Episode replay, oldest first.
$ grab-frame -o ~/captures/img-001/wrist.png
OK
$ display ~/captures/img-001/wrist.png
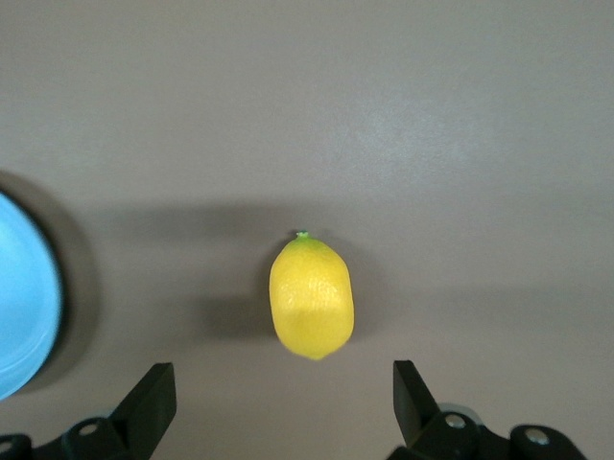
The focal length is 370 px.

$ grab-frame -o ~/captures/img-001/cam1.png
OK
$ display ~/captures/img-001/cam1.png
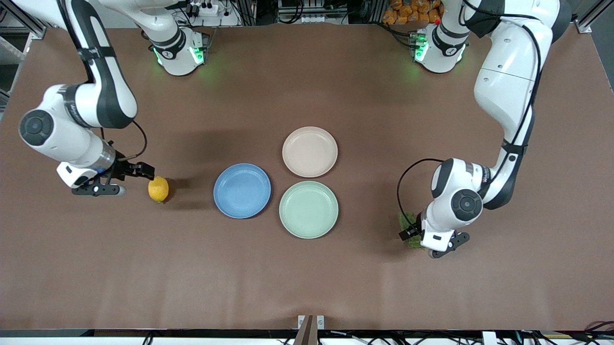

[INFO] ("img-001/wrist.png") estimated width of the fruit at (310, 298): 5.8 centimetres
